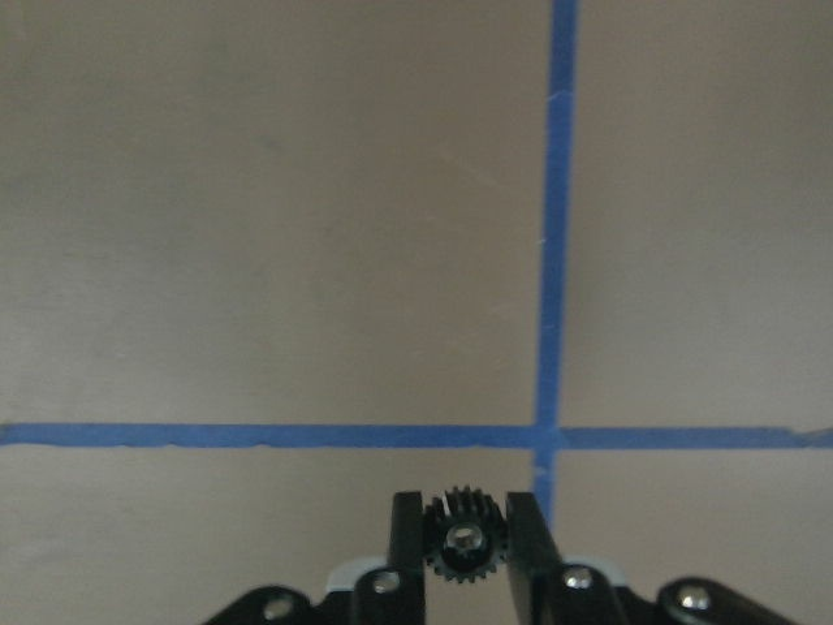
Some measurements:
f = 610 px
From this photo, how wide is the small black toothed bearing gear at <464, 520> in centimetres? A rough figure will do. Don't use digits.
two centimetres
